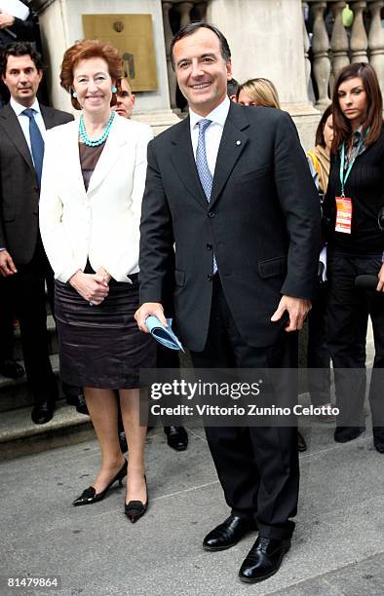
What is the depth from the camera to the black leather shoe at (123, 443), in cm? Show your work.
Opposite edges: (121, 431), (125, 453)
True span across the line of sight: about 13.6 cm
Apparent span = sqrt((125 - 121)^2 + (453 - 431)^2) = 22 px
Focal length: about 800 px
Distance from the camera = focal length * true span / apparent span = 800 * 13.6 / 22 = 494.5 cm
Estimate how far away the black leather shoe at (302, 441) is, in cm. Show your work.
Opposite edges: (299, 430), (300, 452)
True span across the line of sight: about 13.0 cm
Apparent span = sqrt((300 - 299)^2 + (452 - 430)^2) = 22 px
Distance from the camera = focal length * true span / apparent span = 800 * 13.0 / 22 = 472.7 cm
